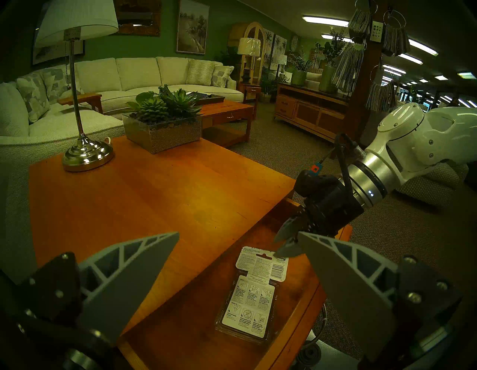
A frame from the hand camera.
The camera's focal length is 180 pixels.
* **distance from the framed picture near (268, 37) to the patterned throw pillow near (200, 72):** 286.5 cm
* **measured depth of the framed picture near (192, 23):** 282.7 cm
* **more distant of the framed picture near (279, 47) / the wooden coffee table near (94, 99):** the framed picture
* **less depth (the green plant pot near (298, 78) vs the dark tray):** the dark tray
